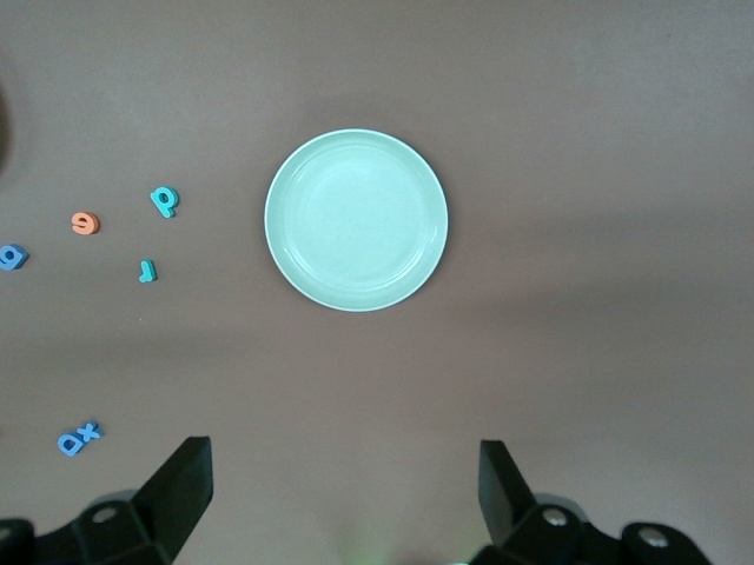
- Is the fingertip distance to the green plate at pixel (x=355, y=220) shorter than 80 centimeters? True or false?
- true
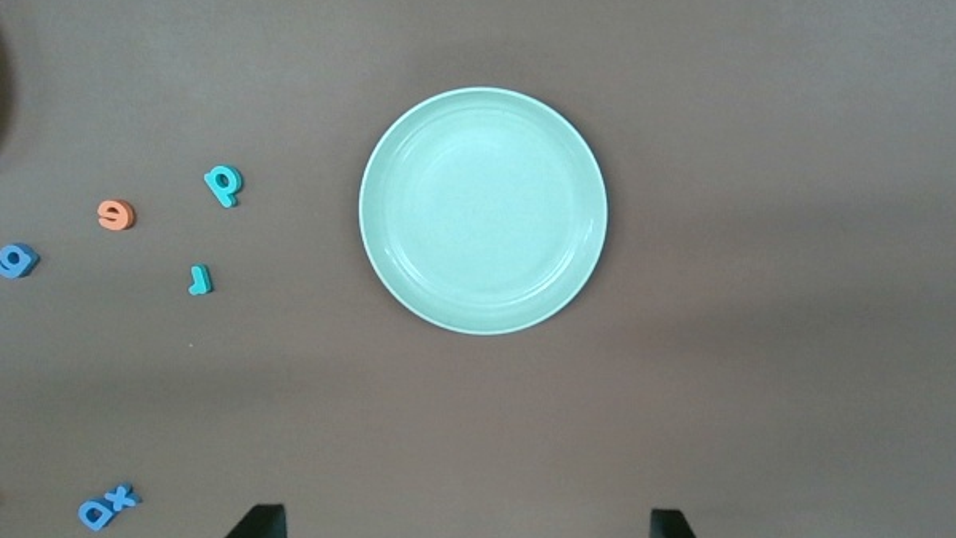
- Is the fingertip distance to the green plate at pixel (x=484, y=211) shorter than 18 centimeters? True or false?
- false
